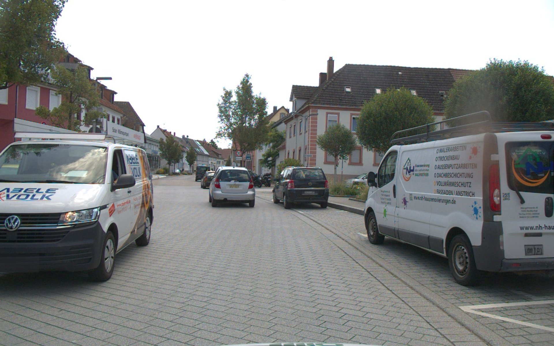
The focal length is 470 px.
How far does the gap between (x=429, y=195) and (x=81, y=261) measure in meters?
5.06

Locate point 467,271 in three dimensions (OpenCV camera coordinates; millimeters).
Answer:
(2488, 1290, 6229)

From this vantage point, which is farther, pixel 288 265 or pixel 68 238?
pixel 288 265

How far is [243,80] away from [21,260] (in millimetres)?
39999

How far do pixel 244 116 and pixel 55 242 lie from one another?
128ft

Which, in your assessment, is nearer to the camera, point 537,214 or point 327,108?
point 537,214

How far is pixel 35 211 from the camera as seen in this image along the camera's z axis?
577 centimetres

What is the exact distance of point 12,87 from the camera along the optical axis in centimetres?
1053

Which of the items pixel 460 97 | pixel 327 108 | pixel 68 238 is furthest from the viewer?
pixel 327 108

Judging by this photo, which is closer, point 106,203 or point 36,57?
point 106,203

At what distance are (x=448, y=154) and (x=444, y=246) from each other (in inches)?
49.6

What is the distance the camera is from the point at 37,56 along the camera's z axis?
10665 mm

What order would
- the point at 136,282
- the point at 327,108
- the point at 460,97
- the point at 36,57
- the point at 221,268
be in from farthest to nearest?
the point at 327,108 → the point at 460,97 → the point at 36,57 → the point at 221,268 → the point at 136,282

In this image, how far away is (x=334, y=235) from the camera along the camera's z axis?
428 inches

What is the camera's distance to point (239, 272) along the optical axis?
23.1 feet

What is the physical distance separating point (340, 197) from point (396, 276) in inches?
625

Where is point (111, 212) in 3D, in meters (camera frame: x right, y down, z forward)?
(-2.37, 0.57, 6.49)

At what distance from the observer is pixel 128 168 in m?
8.14

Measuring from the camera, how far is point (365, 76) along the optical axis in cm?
4537

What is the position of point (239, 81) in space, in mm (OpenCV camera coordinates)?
(-4066, -8131, 44819)

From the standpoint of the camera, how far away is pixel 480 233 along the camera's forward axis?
5820 millimetres

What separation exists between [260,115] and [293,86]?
802cm

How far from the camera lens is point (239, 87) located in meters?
44.8
